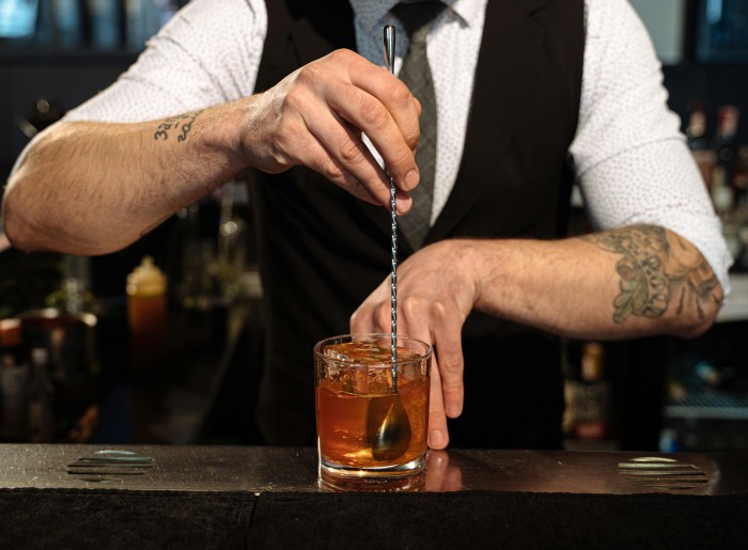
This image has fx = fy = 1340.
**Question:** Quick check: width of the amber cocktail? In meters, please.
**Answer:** 0.074

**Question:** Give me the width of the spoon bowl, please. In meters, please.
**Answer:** 0.028

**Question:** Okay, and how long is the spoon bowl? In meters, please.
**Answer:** 0.043

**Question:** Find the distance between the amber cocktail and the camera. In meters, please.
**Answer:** 0.880

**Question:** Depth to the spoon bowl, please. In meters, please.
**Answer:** 0.881

